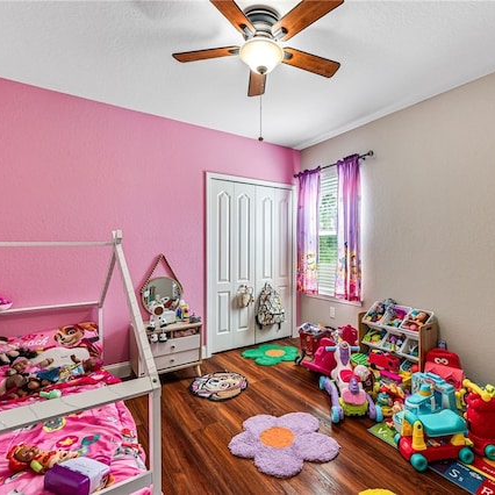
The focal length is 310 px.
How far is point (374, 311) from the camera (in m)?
3.13
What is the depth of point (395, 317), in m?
2.98
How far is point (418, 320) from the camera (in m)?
2.75
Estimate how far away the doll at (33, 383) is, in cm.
202.5
